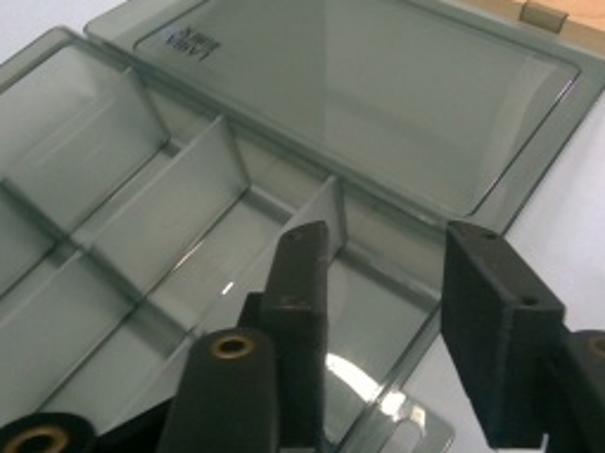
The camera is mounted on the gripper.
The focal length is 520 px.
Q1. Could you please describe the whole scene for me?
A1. An open, translucent grey plastic case with several divided compartments lies on a white surface, and its compartments look empty. Two dark gripper fingers reach in from the bottom of the view, and part of a light brown object shows in the top right corner.

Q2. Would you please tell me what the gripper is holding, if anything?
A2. It doesn't appear to hold anything.

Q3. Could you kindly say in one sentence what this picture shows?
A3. The picture shows a robot gripper's dark fingers above an open, see-through plastic organiser on a white surface.

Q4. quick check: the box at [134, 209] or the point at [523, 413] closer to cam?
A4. point at [523, 413]

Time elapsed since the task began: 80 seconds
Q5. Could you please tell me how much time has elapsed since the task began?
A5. 80 seconds have elapsed since the task began.

